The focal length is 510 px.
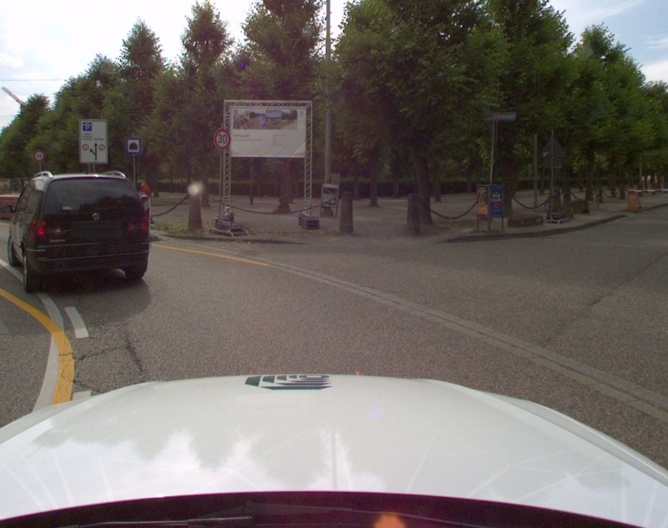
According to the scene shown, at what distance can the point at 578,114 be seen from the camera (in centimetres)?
2518

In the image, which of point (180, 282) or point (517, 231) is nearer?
point (180, 282)

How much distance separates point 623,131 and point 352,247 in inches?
991

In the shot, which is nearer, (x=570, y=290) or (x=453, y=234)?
(x=570, y=290)

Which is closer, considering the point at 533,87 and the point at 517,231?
the point at 517,231

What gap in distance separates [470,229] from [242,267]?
8758 millimetres

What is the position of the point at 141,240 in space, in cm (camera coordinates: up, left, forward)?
(32, 278, 715)

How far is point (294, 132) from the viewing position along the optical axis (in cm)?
1548

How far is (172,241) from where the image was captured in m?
13.1

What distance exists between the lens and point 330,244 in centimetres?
1262

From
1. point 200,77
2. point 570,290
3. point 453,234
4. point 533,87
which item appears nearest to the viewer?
point 570,290

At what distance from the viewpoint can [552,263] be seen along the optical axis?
32.1ft

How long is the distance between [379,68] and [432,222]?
551cm

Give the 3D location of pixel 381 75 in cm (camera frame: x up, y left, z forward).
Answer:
(508, -129, 1367)

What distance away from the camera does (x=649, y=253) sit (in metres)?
11.0

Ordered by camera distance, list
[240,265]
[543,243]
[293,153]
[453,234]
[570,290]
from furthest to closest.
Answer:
[293,153] → [453,234] → [543,243] → [240,265] → [570,290]

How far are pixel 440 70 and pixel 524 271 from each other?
6997 mm

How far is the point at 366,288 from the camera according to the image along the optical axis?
24.4ft

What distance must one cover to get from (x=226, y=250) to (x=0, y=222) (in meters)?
14.6

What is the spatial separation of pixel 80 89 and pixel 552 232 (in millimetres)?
32544

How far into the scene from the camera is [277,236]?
44.3ft

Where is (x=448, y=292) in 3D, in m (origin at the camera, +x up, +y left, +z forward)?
(-0.34, -1.46, 7.14)

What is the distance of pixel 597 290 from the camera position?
24.3 feet
